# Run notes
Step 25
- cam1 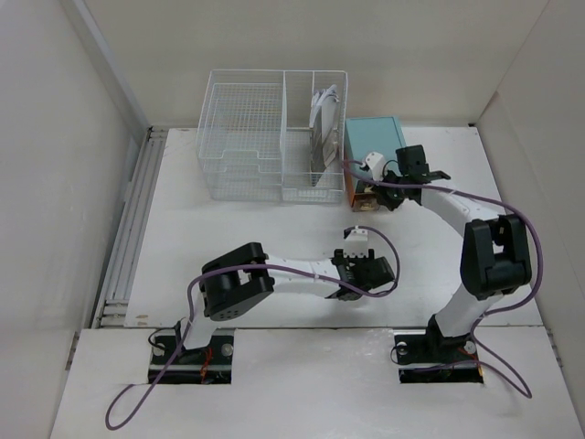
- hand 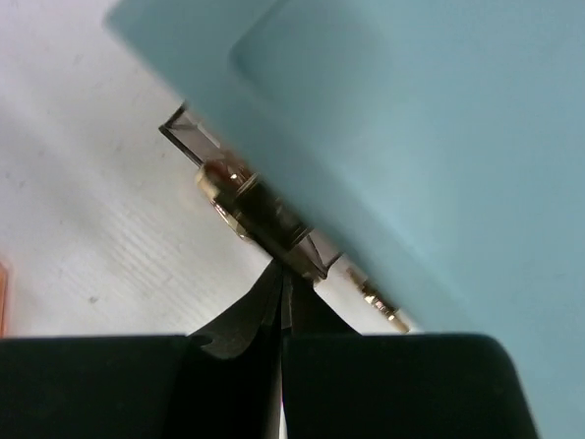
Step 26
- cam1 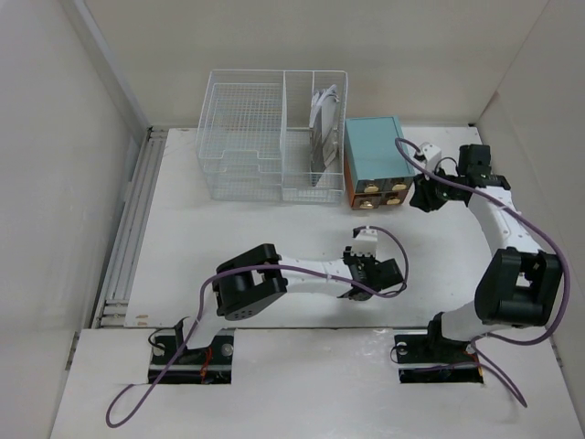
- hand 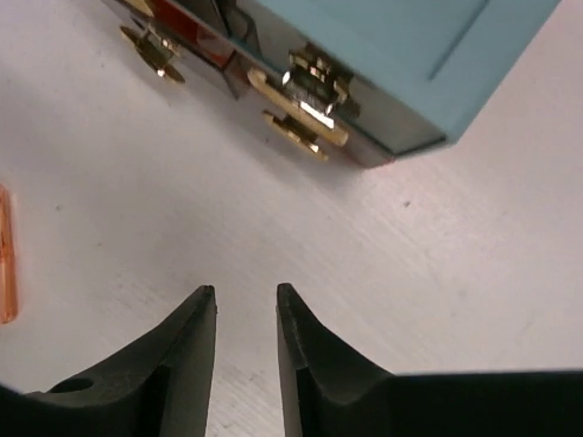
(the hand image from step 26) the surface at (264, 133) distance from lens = 27.1 cm
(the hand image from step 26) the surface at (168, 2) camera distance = 17.0 cm
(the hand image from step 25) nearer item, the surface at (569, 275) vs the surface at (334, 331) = the surface at (334, 331)
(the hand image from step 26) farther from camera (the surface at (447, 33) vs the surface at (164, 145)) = the surface at (164, 145)
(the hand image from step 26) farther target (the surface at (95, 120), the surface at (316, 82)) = the surface at (95, 120)
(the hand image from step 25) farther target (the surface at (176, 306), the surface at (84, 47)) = the surface at (176, 306)
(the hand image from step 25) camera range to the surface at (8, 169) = 19.1 cm
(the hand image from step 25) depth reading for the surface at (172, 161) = 19.9 cm
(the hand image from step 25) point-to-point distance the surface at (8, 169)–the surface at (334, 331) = 19.1 cm
